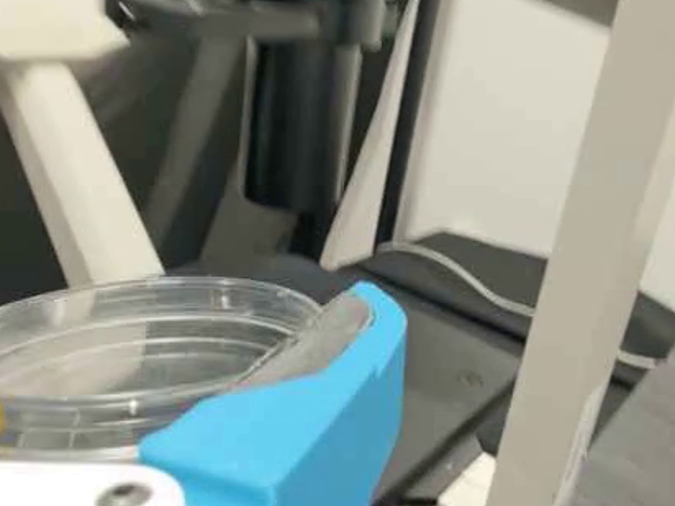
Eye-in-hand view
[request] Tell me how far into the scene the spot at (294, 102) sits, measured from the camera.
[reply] Around 29.3 cm
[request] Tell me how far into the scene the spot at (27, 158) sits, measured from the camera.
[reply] Around 41.3 cm
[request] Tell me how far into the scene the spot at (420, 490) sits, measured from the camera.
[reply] Around 29.5 cm
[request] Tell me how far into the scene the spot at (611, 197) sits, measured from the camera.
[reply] Around 21.3 cm
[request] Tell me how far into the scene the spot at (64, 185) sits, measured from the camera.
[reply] Around 39.3 cm
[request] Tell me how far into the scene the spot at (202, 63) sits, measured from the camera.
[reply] Around 86.8 cm
